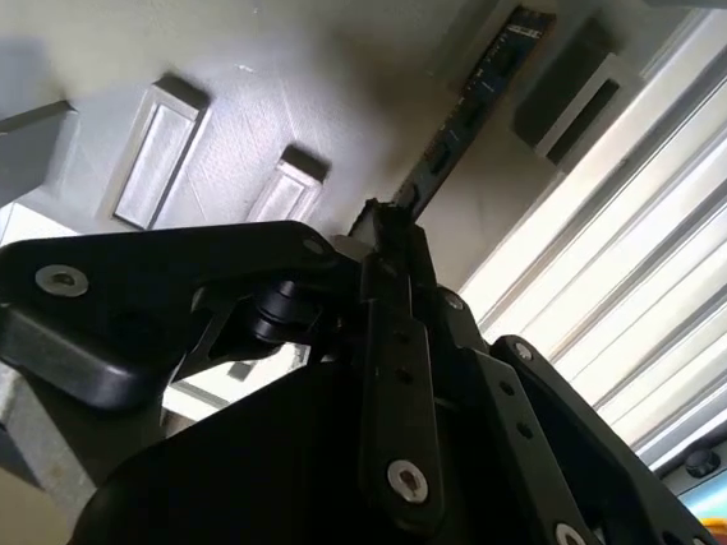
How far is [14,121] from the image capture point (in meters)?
0.151

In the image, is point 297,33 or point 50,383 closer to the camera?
point 50,383

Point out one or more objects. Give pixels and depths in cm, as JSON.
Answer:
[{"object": "grey tray", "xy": [283, 60], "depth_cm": 16.5}]

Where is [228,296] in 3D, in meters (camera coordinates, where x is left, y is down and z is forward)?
(0.025, 0.004, 0.093)

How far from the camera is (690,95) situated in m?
0.176

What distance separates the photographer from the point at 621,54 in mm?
163

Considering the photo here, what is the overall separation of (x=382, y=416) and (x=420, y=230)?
0.090 meters

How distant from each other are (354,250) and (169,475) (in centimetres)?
8.0

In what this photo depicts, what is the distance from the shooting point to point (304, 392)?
0.266ft

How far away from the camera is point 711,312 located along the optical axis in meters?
0.222

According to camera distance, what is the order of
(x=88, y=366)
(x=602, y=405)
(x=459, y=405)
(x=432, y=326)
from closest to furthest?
1. (x=88, y=366)
2. (x=459, y=405)
3. (x=432, y=326)
4. (x=602, y=405)

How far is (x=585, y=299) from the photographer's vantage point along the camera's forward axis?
8.65 inches

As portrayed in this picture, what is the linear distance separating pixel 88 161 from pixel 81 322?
13.8cm

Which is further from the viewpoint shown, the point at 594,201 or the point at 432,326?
the point at 594,201

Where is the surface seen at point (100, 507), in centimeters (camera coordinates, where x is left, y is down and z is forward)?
(2.8, 2.5, 5.4)

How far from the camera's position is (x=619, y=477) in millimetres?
86

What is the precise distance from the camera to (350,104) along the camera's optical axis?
172 millimetres

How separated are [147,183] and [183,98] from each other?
0.113 feet
